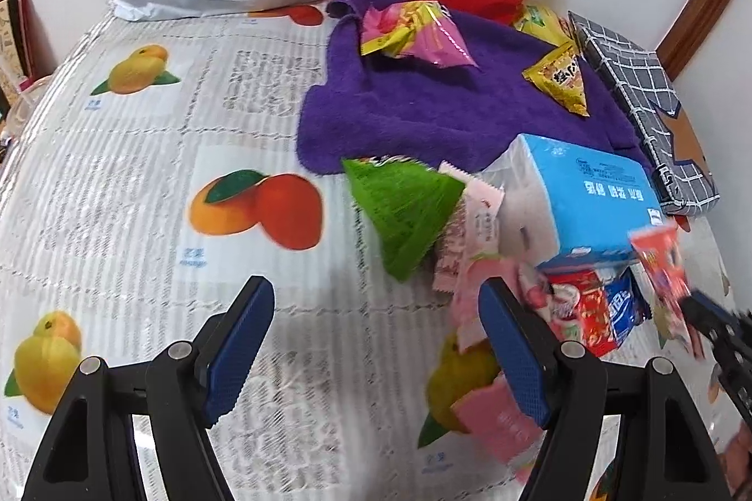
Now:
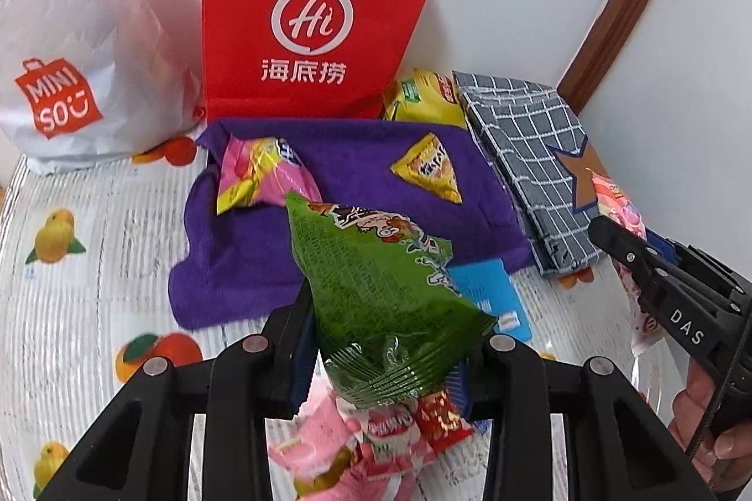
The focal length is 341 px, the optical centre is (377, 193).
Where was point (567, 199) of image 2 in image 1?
[667, 149]
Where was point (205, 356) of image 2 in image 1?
[327, 208]
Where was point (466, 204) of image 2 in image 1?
[591, 120]
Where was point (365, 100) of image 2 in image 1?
[501, 7]
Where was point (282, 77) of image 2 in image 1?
out of view
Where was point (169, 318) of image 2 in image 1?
[284, 155]
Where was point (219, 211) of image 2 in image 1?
[365, 53]
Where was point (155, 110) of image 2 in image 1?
out of view
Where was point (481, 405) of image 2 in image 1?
on the gripper
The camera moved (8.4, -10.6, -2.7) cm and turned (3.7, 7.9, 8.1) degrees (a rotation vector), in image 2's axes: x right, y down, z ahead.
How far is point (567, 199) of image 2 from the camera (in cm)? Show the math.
Match in image 1: (667, 149)
Lens distortion: too large to triangulate
Depth by eye ≈ 46.1 cm
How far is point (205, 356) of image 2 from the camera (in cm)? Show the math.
Match in image 1: (327, 208)
Lens distortion: too large to triangulate
Depth by eye ≈ 22.9 cm
